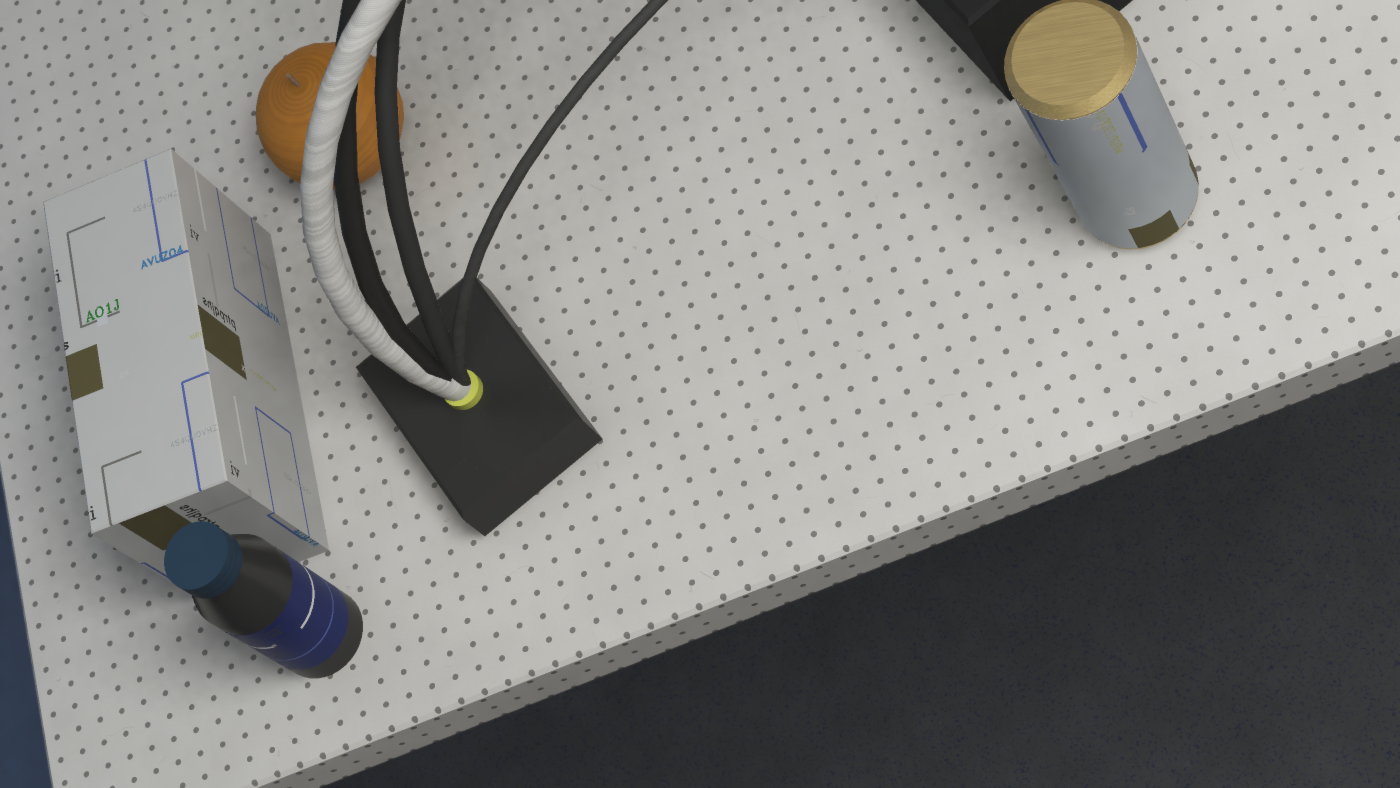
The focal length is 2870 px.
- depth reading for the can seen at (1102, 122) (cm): 112
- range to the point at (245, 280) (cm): 134
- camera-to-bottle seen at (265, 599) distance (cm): 122
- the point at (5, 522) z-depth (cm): 215
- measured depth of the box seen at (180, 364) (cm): 126
